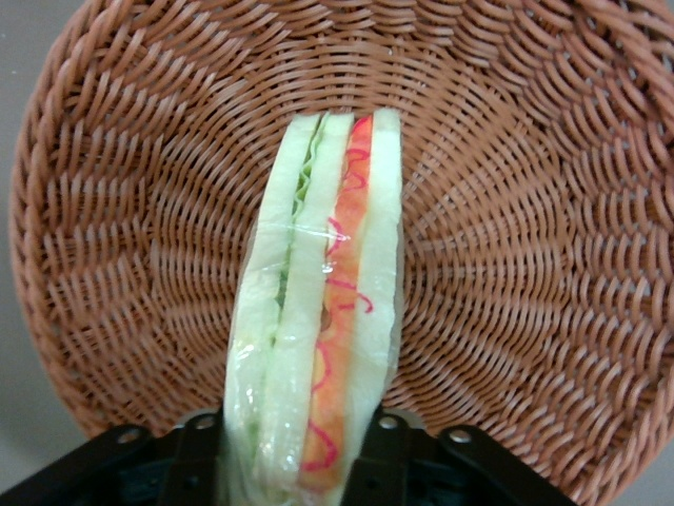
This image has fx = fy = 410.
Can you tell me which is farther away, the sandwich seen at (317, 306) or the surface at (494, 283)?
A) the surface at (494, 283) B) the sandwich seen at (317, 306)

A)

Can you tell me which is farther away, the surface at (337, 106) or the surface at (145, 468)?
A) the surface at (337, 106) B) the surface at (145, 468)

A)

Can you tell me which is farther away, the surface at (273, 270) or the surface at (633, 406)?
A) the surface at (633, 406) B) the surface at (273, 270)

A)

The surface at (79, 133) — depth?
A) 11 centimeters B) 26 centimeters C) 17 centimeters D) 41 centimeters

C)

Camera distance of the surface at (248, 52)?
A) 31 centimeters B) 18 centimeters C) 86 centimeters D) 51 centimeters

B)

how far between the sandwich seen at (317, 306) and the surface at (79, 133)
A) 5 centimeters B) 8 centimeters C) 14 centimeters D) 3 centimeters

C)

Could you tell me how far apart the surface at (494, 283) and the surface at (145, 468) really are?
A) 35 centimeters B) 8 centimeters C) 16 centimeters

C)

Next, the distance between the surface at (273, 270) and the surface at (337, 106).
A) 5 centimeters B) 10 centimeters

B)

